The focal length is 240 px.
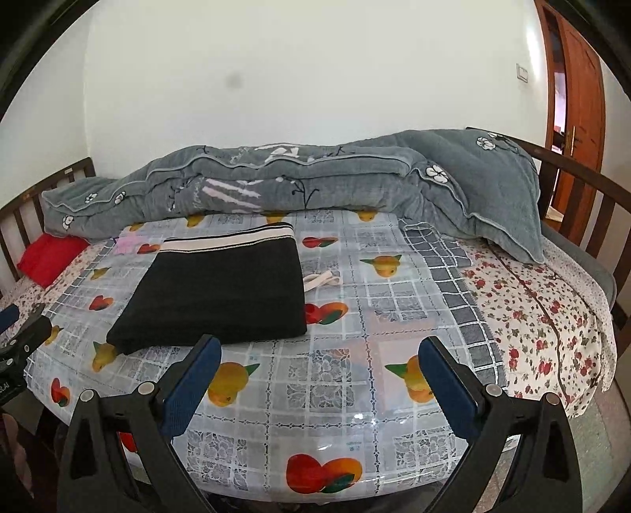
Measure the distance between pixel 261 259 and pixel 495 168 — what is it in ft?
2.036

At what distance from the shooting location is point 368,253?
1.617 feet

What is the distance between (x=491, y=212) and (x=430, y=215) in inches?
6.53

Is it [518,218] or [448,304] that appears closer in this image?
[448,304]

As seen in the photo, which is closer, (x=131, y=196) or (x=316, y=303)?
(x=316, y=303)

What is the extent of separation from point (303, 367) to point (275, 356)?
0.132 ft

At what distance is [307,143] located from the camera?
811 millimetres

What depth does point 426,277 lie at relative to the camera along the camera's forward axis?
41.6 cm

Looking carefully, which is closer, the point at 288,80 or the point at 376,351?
the point at 376,351

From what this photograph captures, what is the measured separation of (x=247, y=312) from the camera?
32.8 centimetres

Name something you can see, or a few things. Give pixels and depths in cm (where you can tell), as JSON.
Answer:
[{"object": "wooden door", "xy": [572, 118]}, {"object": "white drawstring", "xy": [322, 281], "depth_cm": 42.5}]

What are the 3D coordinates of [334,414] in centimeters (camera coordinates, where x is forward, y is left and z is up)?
(23.9, -1.7, -16.3)

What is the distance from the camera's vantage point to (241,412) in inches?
9.31

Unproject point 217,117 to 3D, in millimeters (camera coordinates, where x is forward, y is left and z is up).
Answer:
(740, 390, 581)

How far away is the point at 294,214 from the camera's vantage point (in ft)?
2.102

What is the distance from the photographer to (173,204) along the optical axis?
0.638 meters

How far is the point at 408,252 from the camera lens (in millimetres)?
491

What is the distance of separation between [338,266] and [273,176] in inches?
12.24
